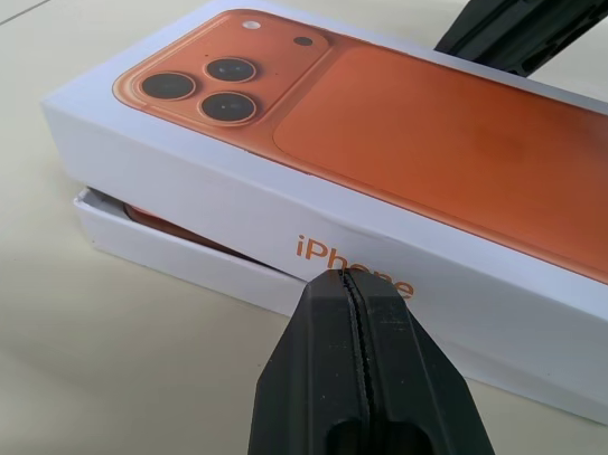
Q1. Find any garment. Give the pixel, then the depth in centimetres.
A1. I don't see the garment anywhere in the frame.

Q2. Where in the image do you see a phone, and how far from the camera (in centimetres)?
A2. (152, 219), 12.7 cm

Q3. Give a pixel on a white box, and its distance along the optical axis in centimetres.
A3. (168, 249), 12.8 cm

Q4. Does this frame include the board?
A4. Nope.

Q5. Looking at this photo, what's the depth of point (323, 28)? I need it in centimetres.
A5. That's 15.8 cm.

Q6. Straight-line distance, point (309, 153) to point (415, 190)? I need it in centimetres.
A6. I get 2.7 cm.

